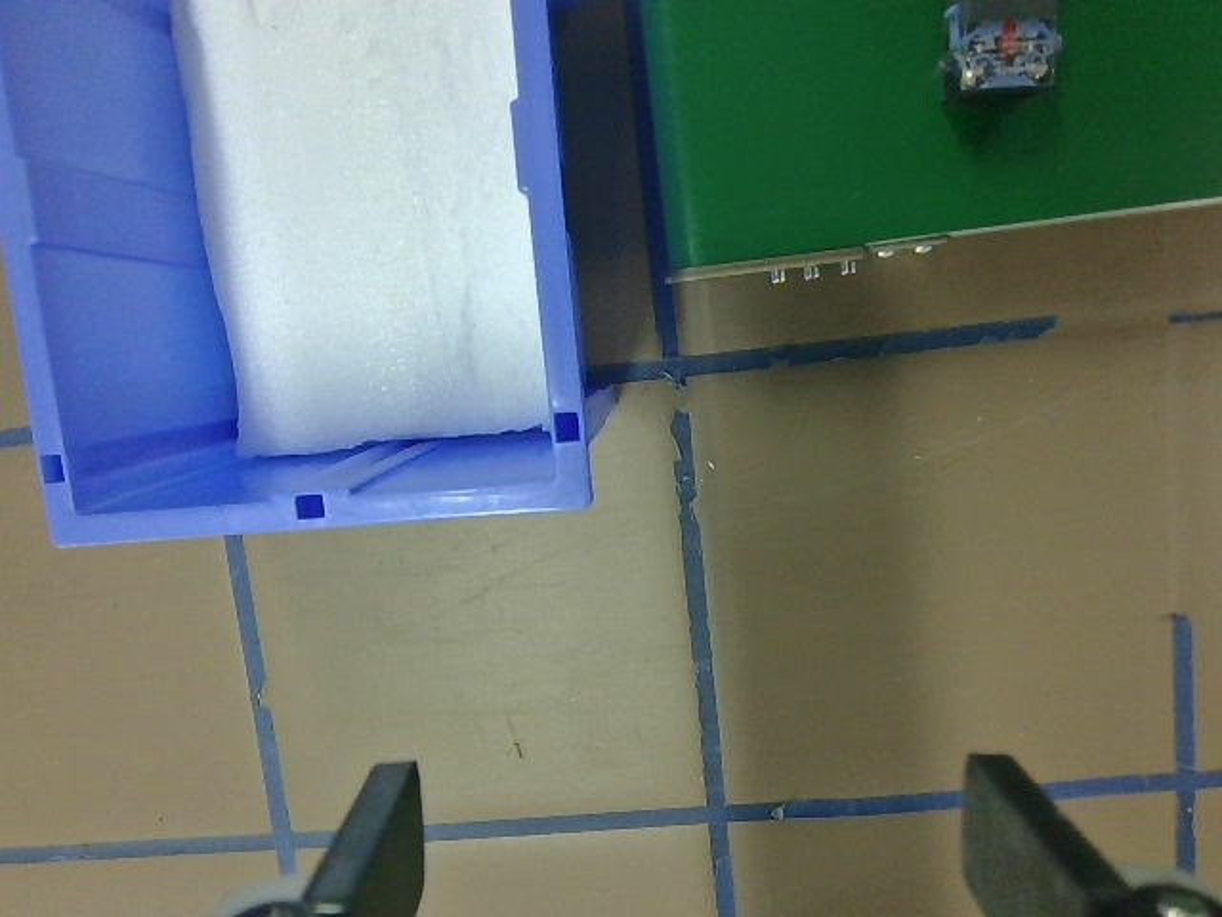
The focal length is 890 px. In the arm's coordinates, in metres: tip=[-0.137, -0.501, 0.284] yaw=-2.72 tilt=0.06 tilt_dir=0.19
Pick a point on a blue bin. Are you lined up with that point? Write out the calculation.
Blue bin: pixel (121, 333)
Going straight down, the gripper lands at: (679, 517)
Error right in the picture ~ -0.223 m
Error up in the picture ~ 0.094 m
Picture right, in the arm's axes = (cos(yaw), sin(yaw)) = (cos(-2.72), sin(-2.72)) = (-0.912, -0.409)
Picture up, in the arm's axes = (-sin(yaw), cos(yaw)) = (0.409, -0.912)
Move = error right * picture right + error up * picture up = -0.223 * (-0.912, -0.409) + 0.094 * (0.409, -0.912) = (0.242, 0.005) m
Target = tip + move = (-0.137, -0.501) + (0.242, 0.005) = (0.105, -0.496) m
Length of the move = sqrt(0.242**2 + 0.005**2) = 0.242 m
Lined up (within 0.02 m)? 0.242 >= 0.02, so no
